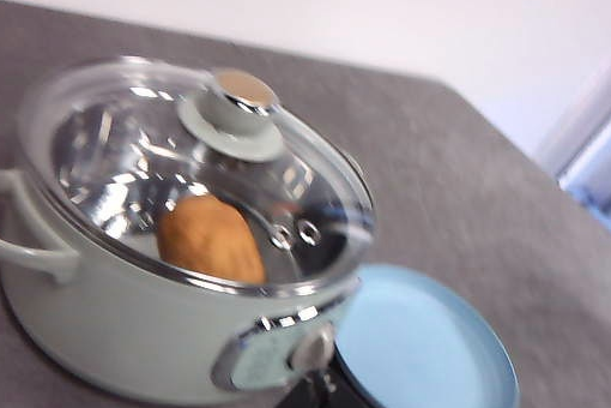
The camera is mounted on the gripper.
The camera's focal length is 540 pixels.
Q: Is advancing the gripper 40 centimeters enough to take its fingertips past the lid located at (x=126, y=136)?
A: Yes
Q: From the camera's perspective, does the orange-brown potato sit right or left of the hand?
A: left
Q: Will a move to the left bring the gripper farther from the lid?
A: No
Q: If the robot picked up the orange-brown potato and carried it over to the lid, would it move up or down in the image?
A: up
